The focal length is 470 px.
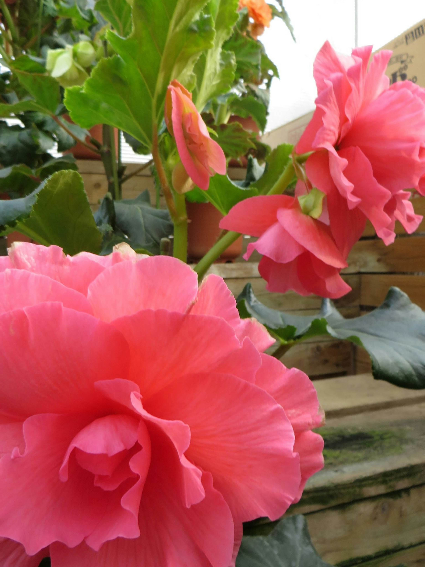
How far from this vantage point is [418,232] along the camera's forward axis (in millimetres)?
1280

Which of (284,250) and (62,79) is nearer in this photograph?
(284,250)

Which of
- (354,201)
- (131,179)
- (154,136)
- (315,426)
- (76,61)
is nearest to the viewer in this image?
(315,426)

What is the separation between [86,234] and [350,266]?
1074 millimetres

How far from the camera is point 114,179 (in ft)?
2.22

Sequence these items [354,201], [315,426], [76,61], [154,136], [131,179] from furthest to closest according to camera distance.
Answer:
[131,179] → [76,61] → [154,136] → [354,201] → [315,426]

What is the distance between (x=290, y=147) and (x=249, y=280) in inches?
25.6

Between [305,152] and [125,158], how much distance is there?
157 cm

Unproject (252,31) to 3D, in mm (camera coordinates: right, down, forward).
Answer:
(73, -461, 849)

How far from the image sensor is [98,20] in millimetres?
717

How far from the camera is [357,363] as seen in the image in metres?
1.29

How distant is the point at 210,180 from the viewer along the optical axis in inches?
15.7

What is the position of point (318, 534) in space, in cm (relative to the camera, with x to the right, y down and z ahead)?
(11, 25, 49)

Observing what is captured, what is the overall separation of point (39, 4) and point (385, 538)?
38.6 inches

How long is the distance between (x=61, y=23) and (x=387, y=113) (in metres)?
0.81

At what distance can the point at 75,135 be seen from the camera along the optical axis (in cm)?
77

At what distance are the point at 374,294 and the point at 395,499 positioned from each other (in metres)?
0.84

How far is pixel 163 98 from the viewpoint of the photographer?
362mm

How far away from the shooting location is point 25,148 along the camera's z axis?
2.80 ft

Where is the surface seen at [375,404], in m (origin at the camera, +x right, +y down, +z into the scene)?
(0.25, 0.19, 0.75)

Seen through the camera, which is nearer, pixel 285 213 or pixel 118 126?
pixel 285 213

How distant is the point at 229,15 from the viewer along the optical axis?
1.14 ft
